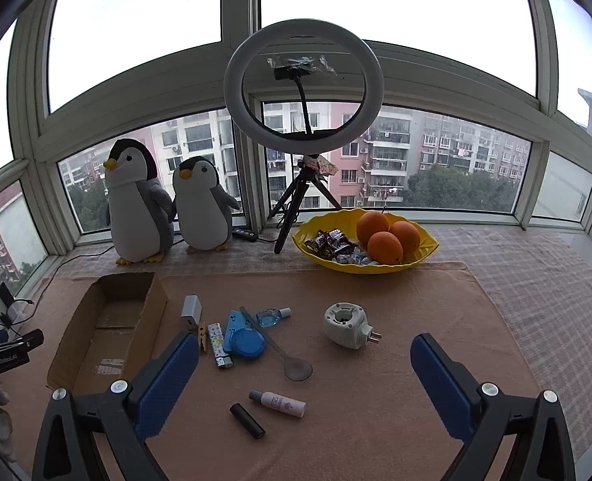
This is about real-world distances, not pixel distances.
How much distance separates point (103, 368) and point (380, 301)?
1.634 ft

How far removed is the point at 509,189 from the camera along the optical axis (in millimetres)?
623

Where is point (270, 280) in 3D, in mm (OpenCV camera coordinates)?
(-48, 76, 472)

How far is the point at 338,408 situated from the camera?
0.259 metres

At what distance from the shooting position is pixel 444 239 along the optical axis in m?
0.577

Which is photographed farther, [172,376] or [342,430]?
[342,430]

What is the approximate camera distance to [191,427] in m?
0.234

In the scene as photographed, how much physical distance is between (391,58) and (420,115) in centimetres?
19.1

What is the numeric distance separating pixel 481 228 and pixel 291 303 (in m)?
0.627

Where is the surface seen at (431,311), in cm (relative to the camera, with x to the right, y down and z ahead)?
(23.6, 12.0, 37.9)

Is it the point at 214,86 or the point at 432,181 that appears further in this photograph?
the point at 432,181

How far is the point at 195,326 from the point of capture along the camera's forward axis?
1.225ft

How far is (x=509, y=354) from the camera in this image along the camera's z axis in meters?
0.273

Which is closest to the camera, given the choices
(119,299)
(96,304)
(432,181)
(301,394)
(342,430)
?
(342,430)

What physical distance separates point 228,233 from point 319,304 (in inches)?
11.02

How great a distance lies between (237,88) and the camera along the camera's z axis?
340 mm

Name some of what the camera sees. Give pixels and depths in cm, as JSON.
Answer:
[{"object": "yellow bowl", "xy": [383, 268], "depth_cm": 42.1}, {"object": "small white bottle", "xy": [280, 402], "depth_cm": 25.4}, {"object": "wrapped sweets", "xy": [335, 243], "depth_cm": 51.3}]

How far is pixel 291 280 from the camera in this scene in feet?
1.549
